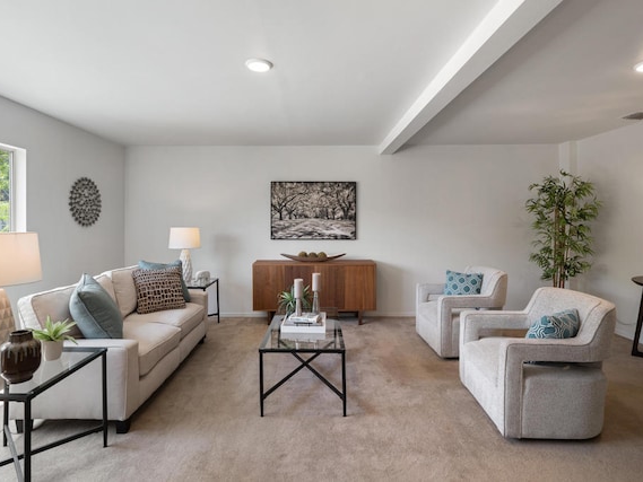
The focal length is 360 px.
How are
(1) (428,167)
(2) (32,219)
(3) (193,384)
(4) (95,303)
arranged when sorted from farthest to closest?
(1) (428,167), (2) (32,219), (3) (193,384), (4) (95,303)

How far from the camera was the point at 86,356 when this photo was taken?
1.94 metres

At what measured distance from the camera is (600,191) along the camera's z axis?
4.55 metres

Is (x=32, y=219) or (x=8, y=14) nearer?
(x=8, y=14)

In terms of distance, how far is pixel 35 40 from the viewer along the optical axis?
2.13 m

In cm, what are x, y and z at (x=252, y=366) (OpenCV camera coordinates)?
(-63, 113, 323)

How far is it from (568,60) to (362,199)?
112 inches

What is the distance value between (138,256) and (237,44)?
12.4 ft

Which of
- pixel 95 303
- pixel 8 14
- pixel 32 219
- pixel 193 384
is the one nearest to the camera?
pixel 8 14

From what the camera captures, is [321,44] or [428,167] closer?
[321,44]

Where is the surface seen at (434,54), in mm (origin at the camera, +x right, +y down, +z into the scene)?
(736, -1220, 2381)

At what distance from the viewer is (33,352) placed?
64.7 inches

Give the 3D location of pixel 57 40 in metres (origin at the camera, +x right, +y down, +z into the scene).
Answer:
(-1.61, -1.22, 2.14)

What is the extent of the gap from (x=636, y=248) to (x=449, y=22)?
3720 millimetres

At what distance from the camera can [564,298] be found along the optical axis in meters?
2.54

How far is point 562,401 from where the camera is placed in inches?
82.9

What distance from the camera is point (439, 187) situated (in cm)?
506

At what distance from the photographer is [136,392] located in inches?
88.2

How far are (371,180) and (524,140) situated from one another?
6.72ft

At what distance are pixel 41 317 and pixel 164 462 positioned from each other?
3.85 feet

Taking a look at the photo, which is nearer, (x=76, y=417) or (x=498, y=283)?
(x=76, y=417)

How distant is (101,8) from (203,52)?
618 millimetres

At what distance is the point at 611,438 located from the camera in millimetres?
2201
